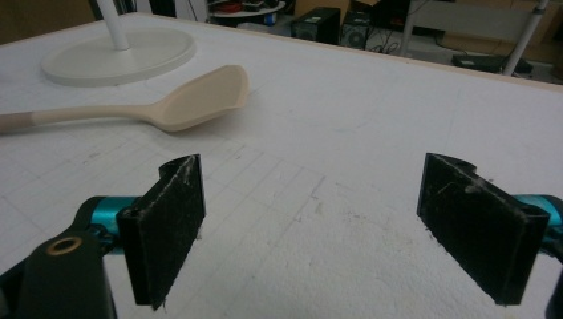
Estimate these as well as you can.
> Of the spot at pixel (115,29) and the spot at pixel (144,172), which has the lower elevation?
spot at pixel (144,172)
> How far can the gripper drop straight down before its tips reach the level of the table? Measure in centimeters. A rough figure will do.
8
